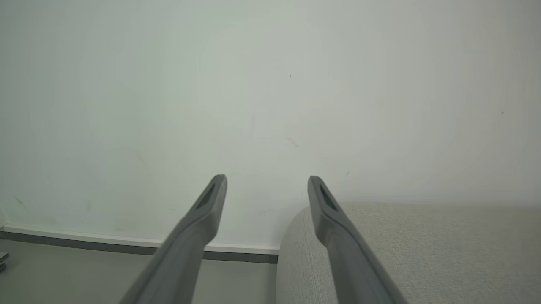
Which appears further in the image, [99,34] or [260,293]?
[260,293]

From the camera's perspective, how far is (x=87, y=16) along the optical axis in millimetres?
442

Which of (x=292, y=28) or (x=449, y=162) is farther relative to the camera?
(x=449, y=162)

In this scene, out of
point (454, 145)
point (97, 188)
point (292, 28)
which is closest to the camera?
point (292, 28)

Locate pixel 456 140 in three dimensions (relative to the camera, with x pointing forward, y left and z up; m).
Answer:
(0.515, -0.491, 0.075)

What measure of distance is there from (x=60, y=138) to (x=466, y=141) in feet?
3.631

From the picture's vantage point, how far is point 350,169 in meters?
0.567

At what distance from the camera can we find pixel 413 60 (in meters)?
0.451

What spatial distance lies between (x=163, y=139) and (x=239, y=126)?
0.210 meters

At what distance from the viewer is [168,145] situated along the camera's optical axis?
0.557 metres

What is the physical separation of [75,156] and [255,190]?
531 mm

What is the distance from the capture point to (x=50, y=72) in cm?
48.9

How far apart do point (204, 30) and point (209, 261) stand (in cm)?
67.5

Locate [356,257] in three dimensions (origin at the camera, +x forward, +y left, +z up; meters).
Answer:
(0.066, -0.029, -0.029)

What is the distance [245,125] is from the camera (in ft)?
1.733

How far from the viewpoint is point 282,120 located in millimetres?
521

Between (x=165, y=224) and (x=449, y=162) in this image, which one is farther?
(x=165, y=224)

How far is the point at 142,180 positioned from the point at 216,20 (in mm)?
472

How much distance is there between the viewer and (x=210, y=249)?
0.676 meters

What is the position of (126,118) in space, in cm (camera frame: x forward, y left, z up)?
(53.1, 37.3, 13.3)

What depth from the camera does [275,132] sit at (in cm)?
53.4

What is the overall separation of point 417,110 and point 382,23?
22.0 cm

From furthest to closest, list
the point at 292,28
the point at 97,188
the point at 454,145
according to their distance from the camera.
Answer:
the point at 97,188, the point at 454,145, the point at 292,28
